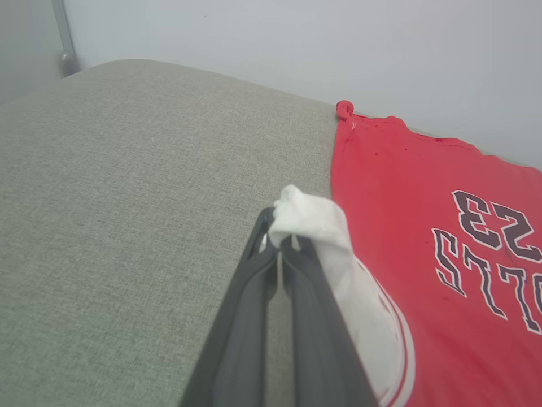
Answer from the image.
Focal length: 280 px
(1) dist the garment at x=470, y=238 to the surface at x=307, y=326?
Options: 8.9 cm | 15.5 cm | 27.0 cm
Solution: 27.0 cm
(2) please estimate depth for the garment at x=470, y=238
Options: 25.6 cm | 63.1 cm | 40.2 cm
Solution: 25.6 cm
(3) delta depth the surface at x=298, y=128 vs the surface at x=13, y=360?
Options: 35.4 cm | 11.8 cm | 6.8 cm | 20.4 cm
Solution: 20.4 cm
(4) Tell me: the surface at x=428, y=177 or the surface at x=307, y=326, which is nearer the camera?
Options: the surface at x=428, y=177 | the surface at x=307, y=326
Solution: the surface at x=307, y=326
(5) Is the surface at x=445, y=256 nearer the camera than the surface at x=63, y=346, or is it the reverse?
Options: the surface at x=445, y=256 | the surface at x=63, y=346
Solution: the surface at x=63, y=346
